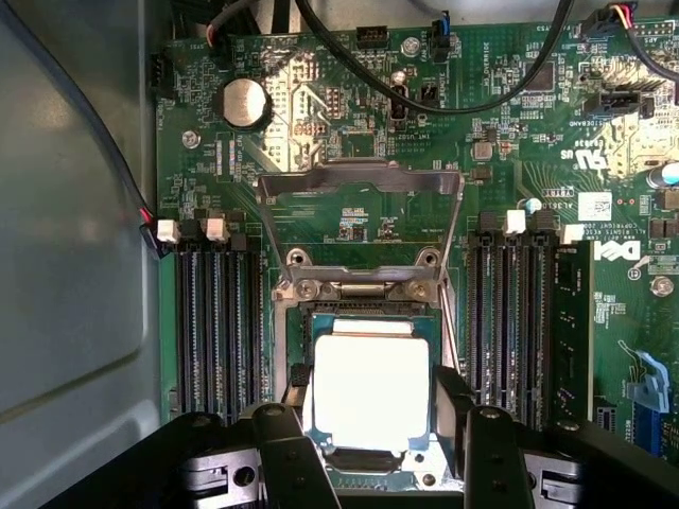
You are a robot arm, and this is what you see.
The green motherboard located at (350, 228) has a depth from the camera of 178 millimetres.
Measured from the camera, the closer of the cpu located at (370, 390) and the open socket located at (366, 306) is the cpu.
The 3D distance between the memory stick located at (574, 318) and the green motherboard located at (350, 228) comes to 92 millimetres.
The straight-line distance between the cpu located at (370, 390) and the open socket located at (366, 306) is 38 millimetres.
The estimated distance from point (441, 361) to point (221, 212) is 114 millimetres.
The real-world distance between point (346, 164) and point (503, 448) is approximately 79 millimetres.
